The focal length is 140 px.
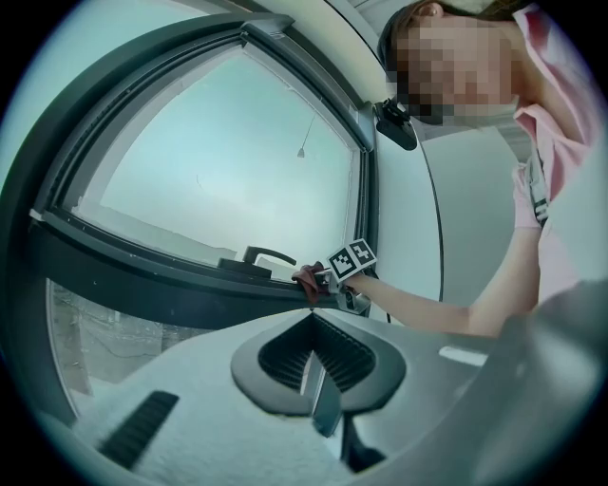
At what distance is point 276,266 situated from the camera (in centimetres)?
37.7

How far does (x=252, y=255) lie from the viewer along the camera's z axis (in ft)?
0.972

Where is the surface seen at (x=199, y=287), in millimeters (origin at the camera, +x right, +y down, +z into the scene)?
(-171, 72, 189)

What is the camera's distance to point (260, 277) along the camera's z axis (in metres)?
0.294

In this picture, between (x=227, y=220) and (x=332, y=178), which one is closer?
(x=227, y=220)

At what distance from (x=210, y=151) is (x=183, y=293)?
30.3 cm

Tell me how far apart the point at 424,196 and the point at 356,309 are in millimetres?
534

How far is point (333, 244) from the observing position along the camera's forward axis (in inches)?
22.06

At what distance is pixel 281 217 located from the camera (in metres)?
0.394

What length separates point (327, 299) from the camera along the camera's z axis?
39.3 cm

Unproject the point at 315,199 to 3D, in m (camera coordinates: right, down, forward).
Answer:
(0.026, -0.147, 0.497)

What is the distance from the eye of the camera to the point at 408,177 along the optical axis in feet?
1.851

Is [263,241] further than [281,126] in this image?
No

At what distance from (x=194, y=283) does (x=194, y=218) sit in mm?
139

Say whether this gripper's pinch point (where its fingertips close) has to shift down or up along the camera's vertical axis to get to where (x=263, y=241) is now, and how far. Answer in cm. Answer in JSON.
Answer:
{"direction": "up", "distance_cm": 5.2}

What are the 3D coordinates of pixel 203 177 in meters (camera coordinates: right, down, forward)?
(-0.225, -0.137, 0.256)

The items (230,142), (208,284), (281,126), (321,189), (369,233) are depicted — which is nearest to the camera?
(208,284)

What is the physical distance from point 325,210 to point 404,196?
1.215ft

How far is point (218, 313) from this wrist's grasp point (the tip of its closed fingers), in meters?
0.205

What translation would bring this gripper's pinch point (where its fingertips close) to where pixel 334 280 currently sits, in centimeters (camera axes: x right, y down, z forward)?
(5.2, 3.7, 21.0)

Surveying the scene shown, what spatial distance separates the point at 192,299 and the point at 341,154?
77.8cm

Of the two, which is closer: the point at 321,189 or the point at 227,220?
the point at 227,220

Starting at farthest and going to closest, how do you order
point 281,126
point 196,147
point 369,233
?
point 369,233, point 281,126, point 196,147

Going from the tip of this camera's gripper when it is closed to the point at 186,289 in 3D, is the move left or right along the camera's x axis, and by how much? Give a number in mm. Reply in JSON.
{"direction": "left", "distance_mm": 197}

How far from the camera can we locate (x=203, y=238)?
0.257 m

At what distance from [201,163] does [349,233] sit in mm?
552

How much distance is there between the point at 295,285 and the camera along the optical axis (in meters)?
0.351
